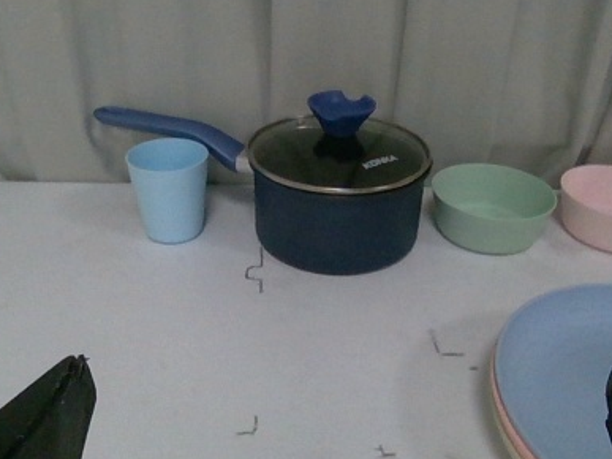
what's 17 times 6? It's 102
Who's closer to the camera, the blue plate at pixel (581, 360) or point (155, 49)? The blue plate at pixel (581, 360)
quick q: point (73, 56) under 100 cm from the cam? Yes
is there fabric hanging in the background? Yes, a pale grey curtain hangs at the back.
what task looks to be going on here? It looks like a kitchenware handling task, but nothing is clearly being held yet.
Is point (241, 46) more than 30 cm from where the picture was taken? Yes
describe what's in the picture A dark blue lidded pot, a light blue cup, a green bowl, a pink bowl and some stacked plates sit on a white surface, with dark gripper parts at the edges.
